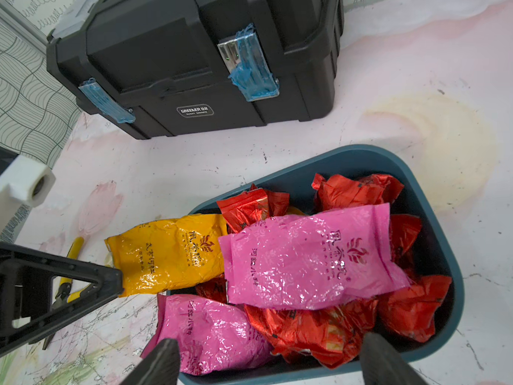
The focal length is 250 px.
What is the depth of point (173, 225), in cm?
24.8
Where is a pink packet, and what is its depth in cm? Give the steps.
Pixel: (314, 261)
Opposite edges: (225, 274), (390, 247)
Span in pixels = √((390 - 225)² + (274 - 247)²) = 167 px
Actual span ≈ 12.4 cm
Distance from the camera = focal length × actual span / span in pixels = 250 × 12.4 / 167 = 18.6 cm
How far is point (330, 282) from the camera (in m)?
0.165
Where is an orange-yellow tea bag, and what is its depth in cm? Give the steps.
Pixel: (167, 254)
Opposite edges: (163, 220), (176, 288)
Span in pixels = √((176 - 163)² + (288 - 220)²) = 69 px
Actual span ≈ 6.3 cm
Distance from the camera = focal length × actual span / span in pixels = 250 × 6.3 / 69 = 22.8 cm
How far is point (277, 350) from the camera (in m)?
0.202
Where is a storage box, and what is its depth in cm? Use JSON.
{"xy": [356, 160], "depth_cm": 23.9}
